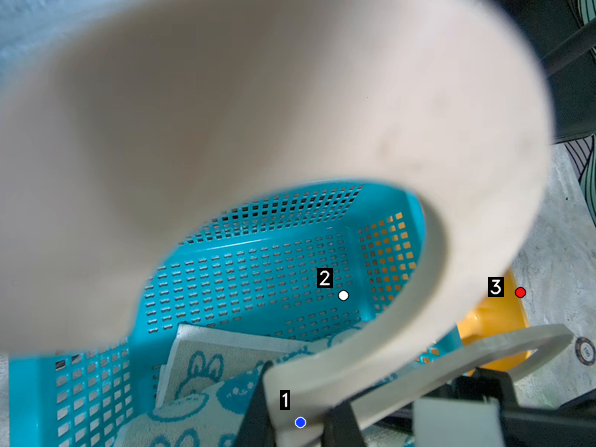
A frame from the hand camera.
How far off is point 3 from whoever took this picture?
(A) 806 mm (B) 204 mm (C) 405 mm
(C) 405 mm

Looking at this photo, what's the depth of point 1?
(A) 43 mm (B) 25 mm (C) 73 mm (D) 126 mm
(C) 73 mm

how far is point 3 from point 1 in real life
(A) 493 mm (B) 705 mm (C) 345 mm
(A) 493 mm

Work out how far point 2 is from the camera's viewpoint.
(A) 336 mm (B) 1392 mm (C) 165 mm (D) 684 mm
(A) 336 mm

